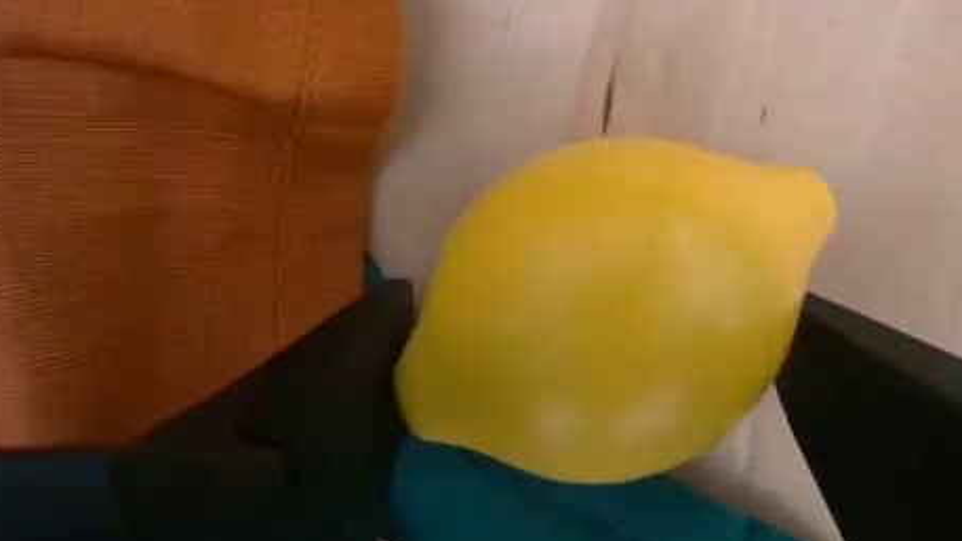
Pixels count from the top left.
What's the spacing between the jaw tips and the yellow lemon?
Around 29 mm
